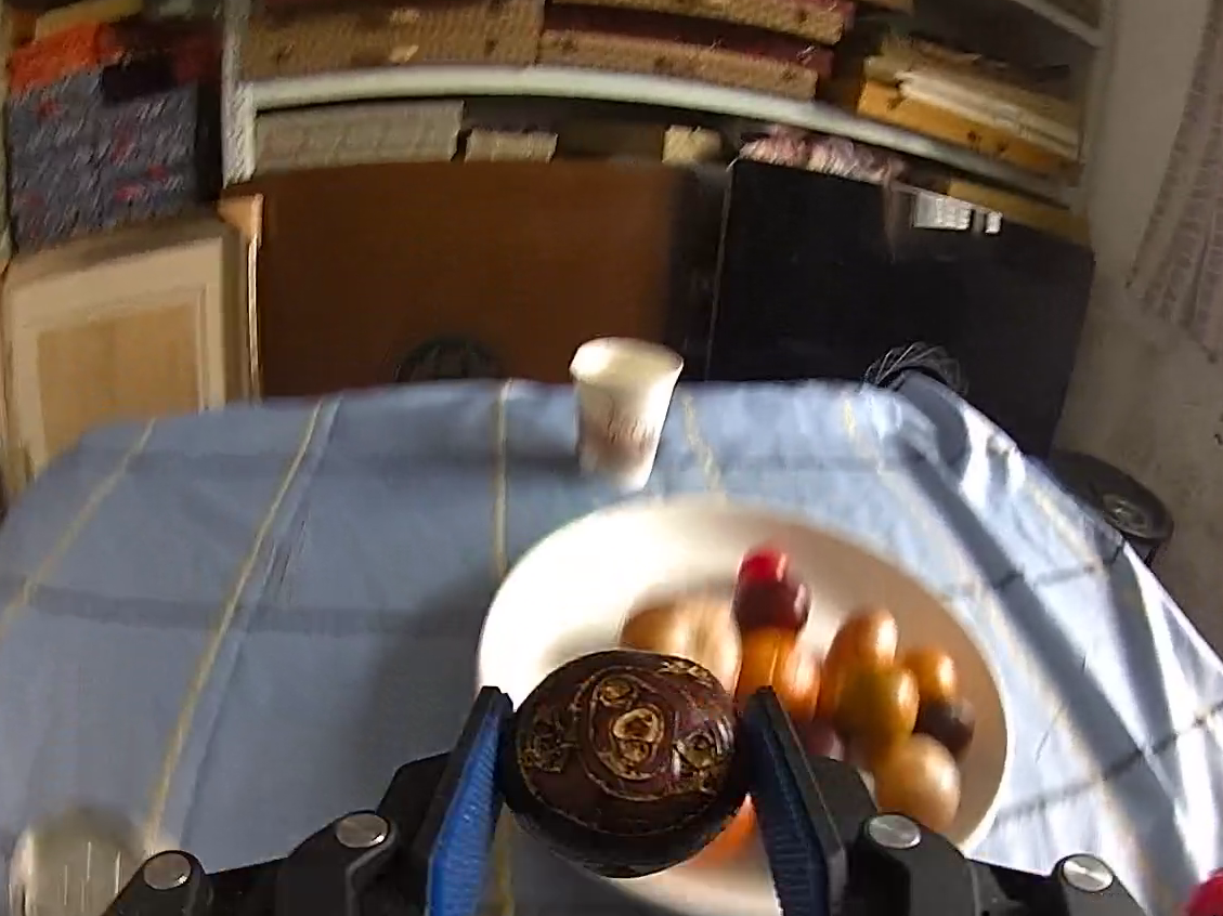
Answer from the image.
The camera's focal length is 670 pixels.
Operator: Turning the photo upside down by spinning it 180 degrees, on which side would the blue checked cloth at (216, 622) appear, right or left? Format: JSON
Robot: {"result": "right"}
Operator: Suppose the image is rotated 180 degrees. Which of the paper cup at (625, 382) or the dark brown patterned fruit at (625, 773) would end up nearer the top edge? Format: JSON
Robot: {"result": "the dark brown patterned fruit"}
Operator: A list sorted from nearest to farthest from the camera puts the paper cup before the dark brown patterned fruit at (625, 773). Is that order correct or wrong? Format: JSON
Robot: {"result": "wrong"}
